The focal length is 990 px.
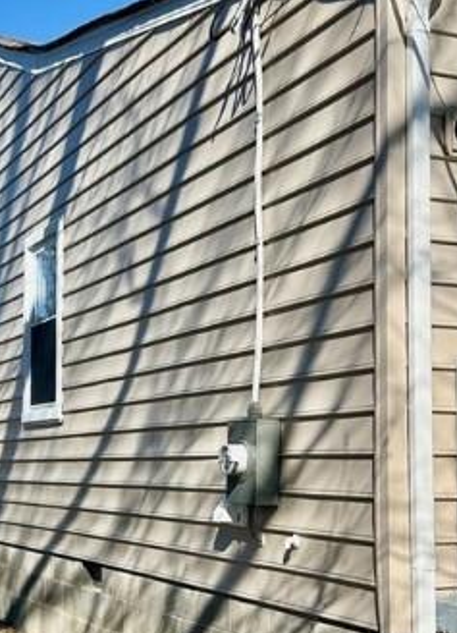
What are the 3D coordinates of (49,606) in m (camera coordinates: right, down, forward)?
(-1.29, 2.08, 7.05)

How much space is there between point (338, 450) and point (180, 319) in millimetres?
1674

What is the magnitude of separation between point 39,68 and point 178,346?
11.5 ft

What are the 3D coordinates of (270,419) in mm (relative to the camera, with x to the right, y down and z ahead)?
(180, 439, 4199)

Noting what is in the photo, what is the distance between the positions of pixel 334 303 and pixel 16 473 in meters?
4.71

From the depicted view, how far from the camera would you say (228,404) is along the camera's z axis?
4.63 metres

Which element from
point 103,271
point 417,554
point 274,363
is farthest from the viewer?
point 103,271

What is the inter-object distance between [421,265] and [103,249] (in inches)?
126

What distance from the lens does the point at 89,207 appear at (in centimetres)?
659

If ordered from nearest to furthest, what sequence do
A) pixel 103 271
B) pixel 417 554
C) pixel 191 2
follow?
pixel 417 554
pixel 191 2
pixel 103 271

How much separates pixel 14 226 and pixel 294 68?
4484mm

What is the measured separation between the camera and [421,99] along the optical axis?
360 centimetres

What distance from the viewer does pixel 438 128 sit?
3.68 m

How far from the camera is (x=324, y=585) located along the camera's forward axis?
12.4 feet

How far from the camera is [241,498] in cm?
418

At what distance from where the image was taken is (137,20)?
5.99 metres

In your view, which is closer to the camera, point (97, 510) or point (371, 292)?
point (371, 292)

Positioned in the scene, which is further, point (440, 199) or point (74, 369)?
point (74, 369)

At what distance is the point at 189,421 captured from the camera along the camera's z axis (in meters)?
5.01

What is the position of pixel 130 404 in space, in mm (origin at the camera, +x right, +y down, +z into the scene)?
(-574, 515, 5790)

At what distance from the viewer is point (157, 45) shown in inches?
226

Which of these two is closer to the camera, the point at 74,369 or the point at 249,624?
the point at 249,624

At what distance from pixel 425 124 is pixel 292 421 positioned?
51.8 inches
